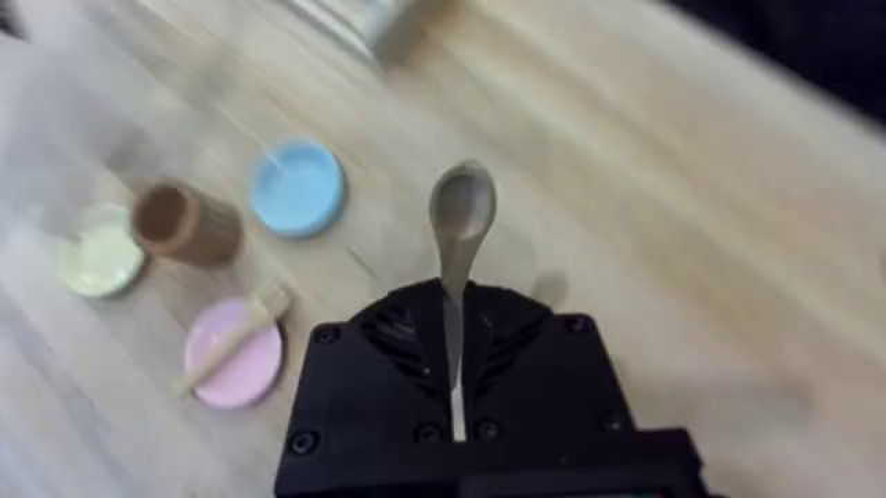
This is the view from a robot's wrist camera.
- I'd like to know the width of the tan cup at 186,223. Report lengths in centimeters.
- Approximately 5.6cm
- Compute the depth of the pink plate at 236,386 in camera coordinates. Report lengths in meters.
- Approximately 0.384m
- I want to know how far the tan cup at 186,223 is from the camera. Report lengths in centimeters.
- Approximately 37.1cm
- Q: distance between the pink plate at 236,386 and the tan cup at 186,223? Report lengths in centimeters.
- Approximately 12.8cm
